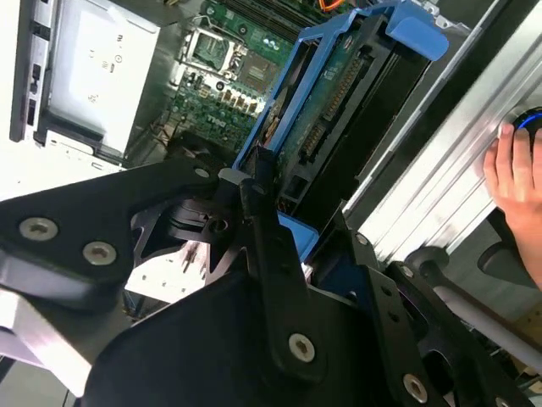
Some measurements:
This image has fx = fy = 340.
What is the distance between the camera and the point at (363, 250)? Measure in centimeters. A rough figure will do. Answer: 12
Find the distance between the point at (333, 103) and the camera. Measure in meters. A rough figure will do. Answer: 0.12
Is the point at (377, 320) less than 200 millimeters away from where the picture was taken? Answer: yes
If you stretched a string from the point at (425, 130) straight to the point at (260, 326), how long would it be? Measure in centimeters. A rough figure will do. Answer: 30
